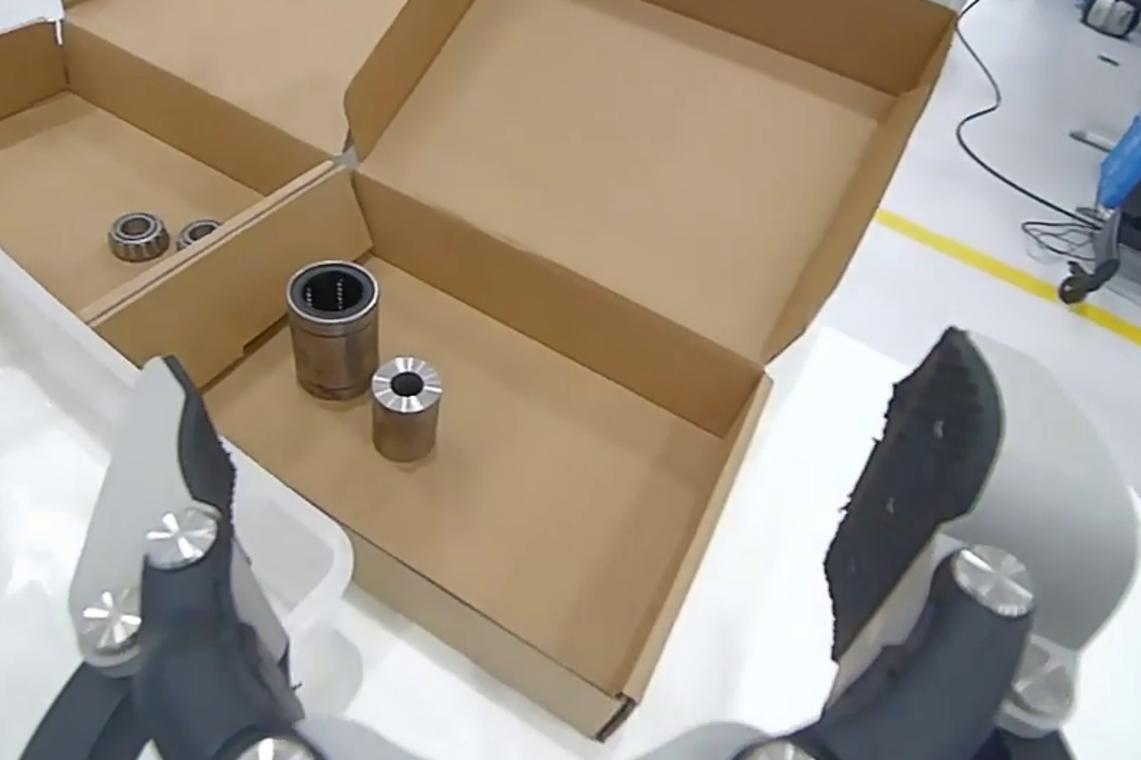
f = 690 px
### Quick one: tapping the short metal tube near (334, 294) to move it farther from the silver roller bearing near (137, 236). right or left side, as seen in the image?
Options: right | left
left

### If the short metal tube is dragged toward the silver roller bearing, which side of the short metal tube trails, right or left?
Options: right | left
right

